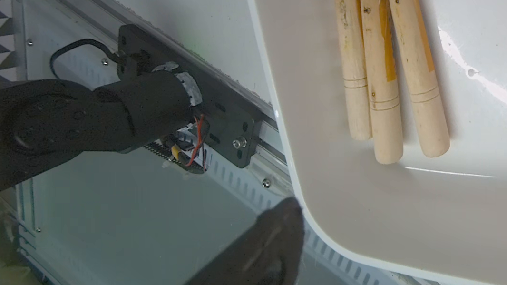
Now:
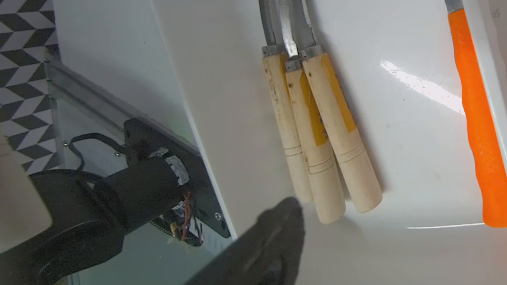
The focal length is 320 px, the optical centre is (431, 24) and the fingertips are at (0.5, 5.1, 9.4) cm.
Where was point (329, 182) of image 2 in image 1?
[394, 121]
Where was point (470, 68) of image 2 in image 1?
out of view
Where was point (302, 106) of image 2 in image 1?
[377, 35]
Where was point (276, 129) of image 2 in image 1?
[338, 57]
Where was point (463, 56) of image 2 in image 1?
out of view
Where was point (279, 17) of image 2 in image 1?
out of view
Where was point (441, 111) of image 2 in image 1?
out of view
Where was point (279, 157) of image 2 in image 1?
[335, 88]
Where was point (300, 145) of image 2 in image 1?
[366, 78]
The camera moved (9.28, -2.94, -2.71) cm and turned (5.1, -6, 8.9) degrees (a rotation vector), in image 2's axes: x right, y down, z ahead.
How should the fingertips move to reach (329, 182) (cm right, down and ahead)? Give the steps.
Same point in image 1: (394, 121)
Lens distortion: small
Corrected for the turn = (394, 121) rotated by (-5.1, 6, -8.9) degrees = (445, 155)
Shift in x = 445 − 329 = 116 px
Pixels from centre = 445 − 431 = 14 px
Depth = (focal length × move right − pixels from centre × move ahead) / shift = (320 × 9.28 − 14 × (-2.71)) / 116 = (2969.6 − (-37.94)) / 116 = 3007.54 / 116 = 25.9 cm
Right of the camera ≈ -8.3 cm
Down from the camera ≈ 11.9 cm
Offset = (right, down, depth) − fingertips = (-8.3, 11.9, 25.9) − (0.5, 5.1, 9.4) = (-8.8, 6.8, 16.5) cm
Between the fingers? no
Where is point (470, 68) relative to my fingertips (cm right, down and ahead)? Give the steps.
Same point in image 1: out of view, so can't triangulate
Estimated depth ≈ 20.8 cm
Right of the camera ≈ 2.5 cm
Down from the camera ≈ 2.7 cm
Offset = (right, down, depth) − fingertips = (2.5, 2.7, 20.8) − (0.5, 5.1, 9.4) = (2.0, -2.4, 11.4) cm
Between the fingers? no
